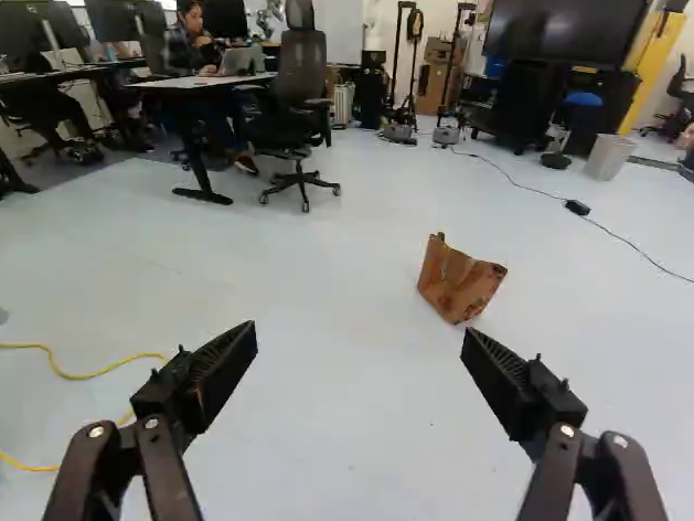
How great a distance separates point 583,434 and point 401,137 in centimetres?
401.7

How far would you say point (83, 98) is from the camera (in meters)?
3.148

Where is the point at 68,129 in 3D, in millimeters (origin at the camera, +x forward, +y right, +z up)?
(2880, -2957, 1390)

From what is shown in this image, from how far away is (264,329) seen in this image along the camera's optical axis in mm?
1208

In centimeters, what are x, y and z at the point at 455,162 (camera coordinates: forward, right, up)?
(302.2, 123.9, 111.9)

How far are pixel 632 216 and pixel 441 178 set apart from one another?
161.0 cm

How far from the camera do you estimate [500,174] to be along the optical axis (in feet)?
8.963

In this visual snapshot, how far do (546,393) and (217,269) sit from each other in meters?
1.645

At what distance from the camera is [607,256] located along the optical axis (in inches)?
64.18

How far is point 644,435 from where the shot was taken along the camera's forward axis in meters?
0.818

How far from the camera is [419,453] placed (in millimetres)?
815

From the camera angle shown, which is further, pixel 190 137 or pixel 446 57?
pixel 446 57

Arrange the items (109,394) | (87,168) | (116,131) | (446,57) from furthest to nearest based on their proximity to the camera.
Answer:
(446,57), (116,131), (87,168), (109,394)

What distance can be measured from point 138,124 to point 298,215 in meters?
2.735

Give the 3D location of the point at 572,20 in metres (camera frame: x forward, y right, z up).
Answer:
(2.559, 2.282, 2.443)

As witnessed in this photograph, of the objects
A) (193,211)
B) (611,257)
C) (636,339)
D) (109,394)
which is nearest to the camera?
(109,394)

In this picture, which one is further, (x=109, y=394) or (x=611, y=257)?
(x=611, y=257)

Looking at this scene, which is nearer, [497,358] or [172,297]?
[497,358]

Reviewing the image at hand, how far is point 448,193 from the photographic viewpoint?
2370 millimetres

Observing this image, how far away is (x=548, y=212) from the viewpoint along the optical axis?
6.896 ft

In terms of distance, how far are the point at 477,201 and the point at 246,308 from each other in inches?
79.11

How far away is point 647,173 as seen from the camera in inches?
112.70

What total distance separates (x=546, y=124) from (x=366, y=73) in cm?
249.9
